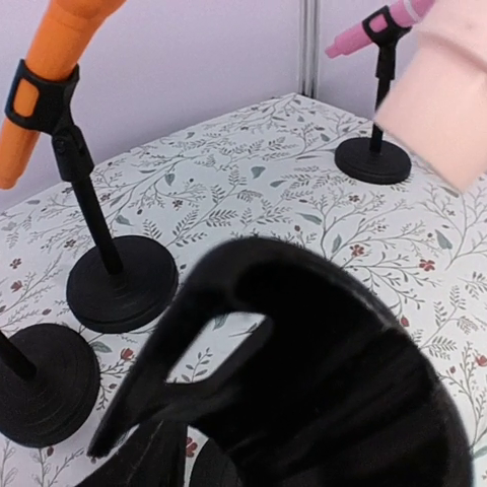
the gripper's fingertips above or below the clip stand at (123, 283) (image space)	below
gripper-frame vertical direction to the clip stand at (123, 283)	down
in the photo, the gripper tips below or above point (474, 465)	above
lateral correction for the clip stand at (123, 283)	left
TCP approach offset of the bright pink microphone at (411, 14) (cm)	31.0
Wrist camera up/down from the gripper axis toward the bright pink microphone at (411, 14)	up
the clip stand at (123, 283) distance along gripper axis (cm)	18.3
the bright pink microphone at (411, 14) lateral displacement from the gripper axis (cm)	right: 16.2
